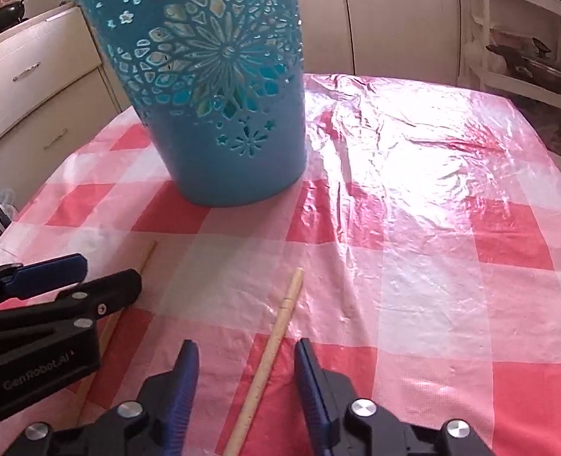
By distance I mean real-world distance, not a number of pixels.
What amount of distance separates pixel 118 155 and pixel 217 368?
0.258m

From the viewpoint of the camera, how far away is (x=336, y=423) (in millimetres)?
71

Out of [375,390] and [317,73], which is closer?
[375,390]

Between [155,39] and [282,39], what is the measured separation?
62 millimetres

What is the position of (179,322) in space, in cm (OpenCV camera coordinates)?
(-4.9, 4.5, 14.4)

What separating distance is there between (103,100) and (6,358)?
1567 mm

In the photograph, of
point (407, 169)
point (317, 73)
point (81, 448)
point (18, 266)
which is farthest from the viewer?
point (317, 73)

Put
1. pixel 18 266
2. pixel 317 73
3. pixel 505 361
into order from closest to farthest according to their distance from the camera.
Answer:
pixel 505 361, pixel 18 266, pixel 317 73

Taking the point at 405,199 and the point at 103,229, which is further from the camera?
the point at 103,229

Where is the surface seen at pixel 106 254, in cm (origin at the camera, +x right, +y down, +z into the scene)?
(-11.5, 1.5, 18.9)

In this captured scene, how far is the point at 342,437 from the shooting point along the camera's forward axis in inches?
2.66

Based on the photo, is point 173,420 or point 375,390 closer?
point 173,420

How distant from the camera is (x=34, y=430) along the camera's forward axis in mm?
50

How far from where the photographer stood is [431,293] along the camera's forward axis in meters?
0.138

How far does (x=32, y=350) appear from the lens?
0.066 metres

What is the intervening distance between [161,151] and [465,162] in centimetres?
21.5

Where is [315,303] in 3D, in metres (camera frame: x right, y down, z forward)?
(0.016, 0.034, 0.144)

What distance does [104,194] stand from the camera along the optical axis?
244 millimetres

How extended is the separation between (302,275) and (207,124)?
3.62 inches

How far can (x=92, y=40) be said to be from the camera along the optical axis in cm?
108.1

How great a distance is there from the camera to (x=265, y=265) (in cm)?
16.4

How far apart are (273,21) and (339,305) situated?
14.0 centimetres

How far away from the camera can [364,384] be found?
4.36 inches
